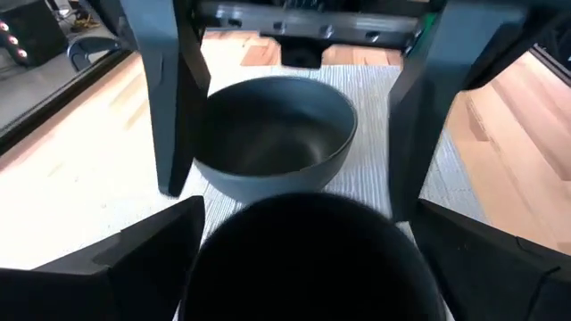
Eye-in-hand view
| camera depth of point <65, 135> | 38.9 centimeters |
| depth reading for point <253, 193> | 21.8 centimeters |
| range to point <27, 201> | 30.3 centimeters |
